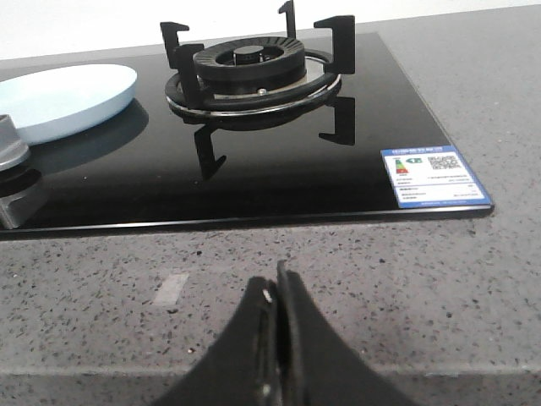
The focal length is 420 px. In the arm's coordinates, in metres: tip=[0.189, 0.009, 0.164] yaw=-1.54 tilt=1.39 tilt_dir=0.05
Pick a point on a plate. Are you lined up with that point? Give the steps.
Plate: pixel (51, 105)
Spot straight below the gripper: below the image
Gap right in the image ≈ -0.230 m
Gap up in the image ≈ 0.333 m
Image right, in the arm's axes = (cos(yaw), sin(yaw)) = (cos(-1.54), sin(-1.54)) = (0.031, -1.000)
Image up, in the arm's axes = (-sin(yaw), cos(yaw)) = (1.000, 0.031)
Move = gap right × image right + gap up × image up = -0.230 × (0.031, -1.000) + 0.333 × (1.000, 0.031) = (0.326, 0.240) m
Goal = tip + move = (0.189, 0.009) + (0.326, 0.240) = (0.515, 0.249) m
Distance to move = √(0.326² + 0.240²) = 0.405 m
Lined up (within 0.02 m)? 0.405 ≥ 0.02, so no
